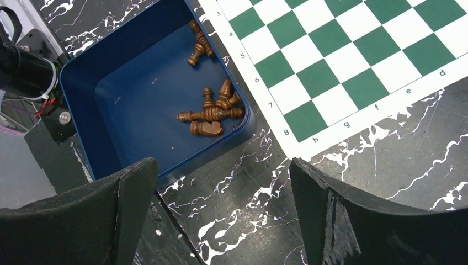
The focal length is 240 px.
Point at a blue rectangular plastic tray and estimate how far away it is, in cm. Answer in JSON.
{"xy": [131, 82], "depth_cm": 33.1}
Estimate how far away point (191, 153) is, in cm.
29.5
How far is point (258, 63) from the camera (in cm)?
29.6
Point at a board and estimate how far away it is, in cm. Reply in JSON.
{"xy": [340, 60], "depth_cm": 27.5}
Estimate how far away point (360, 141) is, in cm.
25.8
